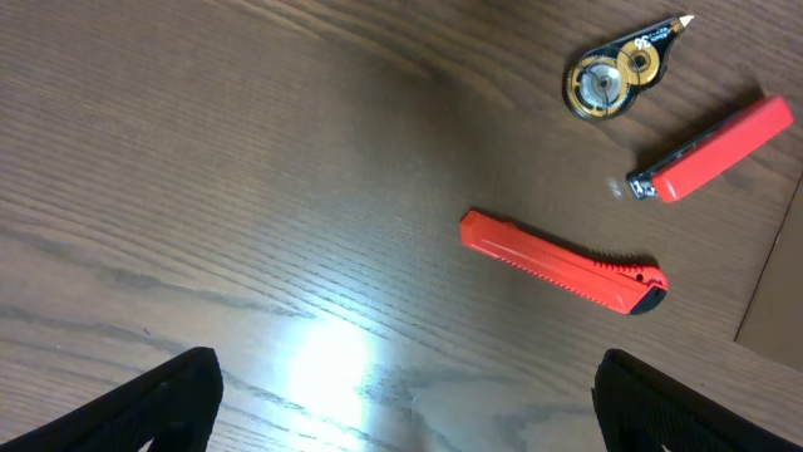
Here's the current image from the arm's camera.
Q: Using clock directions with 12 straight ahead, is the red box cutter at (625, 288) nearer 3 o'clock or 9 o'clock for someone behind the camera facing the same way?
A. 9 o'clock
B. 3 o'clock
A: B
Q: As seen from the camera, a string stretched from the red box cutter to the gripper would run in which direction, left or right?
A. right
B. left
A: B
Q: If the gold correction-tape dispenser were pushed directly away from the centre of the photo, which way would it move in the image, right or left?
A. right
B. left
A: A
